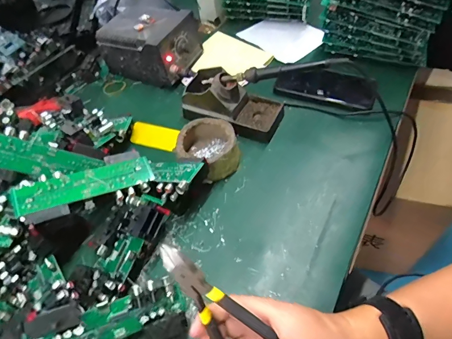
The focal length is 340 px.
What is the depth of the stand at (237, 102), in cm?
53.0
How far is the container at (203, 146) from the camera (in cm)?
48.8
